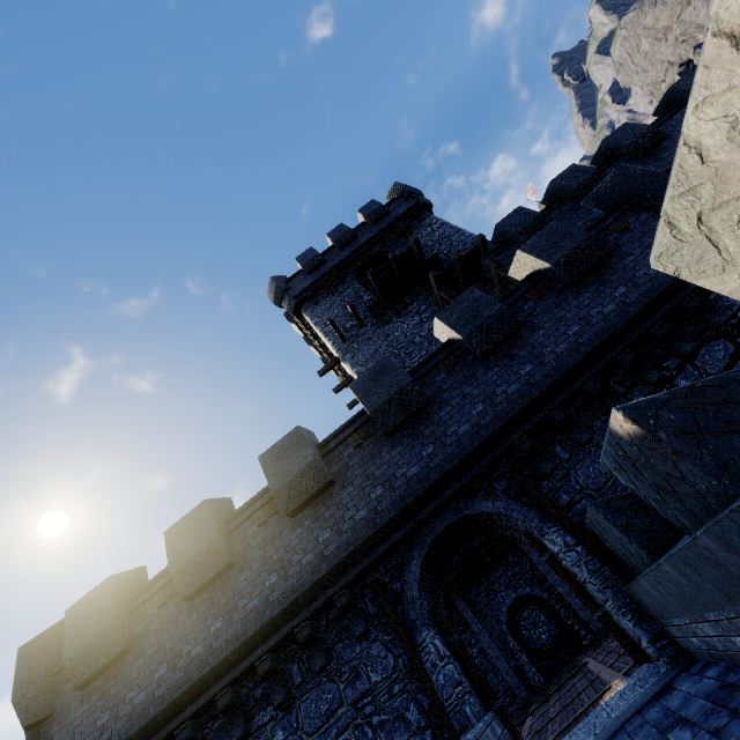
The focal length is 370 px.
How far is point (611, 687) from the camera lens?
781cm

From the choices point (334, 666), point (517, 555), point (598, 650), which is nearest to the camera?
point (334, 666)

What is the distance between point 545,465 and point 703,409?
5064 mm

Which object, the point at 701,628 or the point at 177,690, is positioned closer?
the point at 701,628

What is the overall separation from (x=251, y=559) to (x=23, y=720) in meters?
5.93

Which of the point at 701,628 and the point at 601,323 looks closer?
the point at 701,628

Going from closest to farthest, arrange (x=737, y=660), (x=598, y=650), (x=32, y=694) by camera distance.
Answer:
1. (x=737, y=660)
2. (x=32, y=694)
3. (x=598, y=650)

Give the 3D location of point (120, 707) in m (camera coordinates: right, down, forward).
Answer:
(-5.33, 7.21, 7.91)

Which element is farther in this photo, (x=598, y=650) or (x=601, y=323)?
(x=598, y=650)

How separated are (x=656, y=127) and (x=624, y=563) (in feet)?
57.2

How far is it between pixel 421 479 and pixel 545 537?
2.59 meters

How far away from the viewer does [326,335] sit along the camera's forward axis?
19.8 metres

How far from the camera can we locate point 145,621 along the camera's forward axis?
881 centimetres

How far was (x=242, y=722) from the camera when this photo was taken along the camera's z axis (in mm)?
7207

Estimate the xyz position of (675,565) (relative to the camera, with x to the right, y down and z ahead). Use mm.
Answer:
(2990, 1916, 3617)

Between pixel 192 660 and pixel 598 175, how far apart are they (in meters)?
20.2

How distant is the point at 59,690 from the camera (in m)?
8.66

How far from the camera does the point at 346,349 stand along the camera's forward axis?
732 inches

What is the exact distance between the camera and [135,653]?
845cm

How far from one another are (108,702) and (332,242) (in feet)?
71.6

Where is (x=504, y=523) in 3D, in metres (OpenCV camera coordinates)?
(2.98, 3.38, 8.17)

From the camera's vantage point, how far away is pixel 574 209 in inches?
583

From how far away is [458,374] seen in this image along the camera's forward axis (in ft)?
30.6
